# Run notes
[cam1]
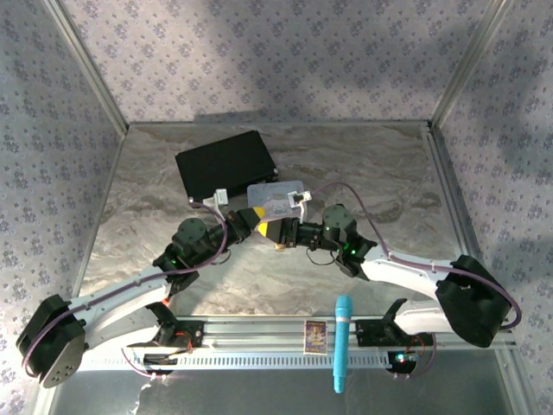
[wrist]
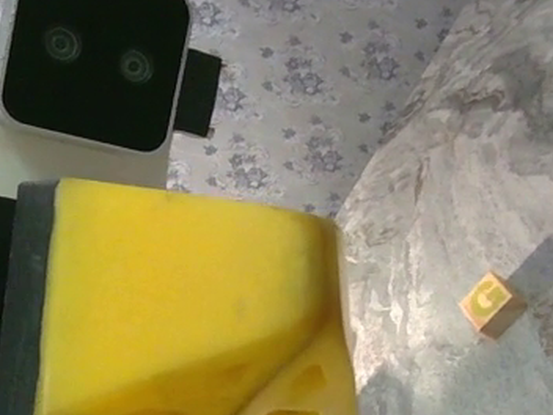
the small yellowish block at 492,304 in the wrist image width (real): 32 millimeters
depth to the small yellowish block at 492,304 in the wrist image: 366 millimeters
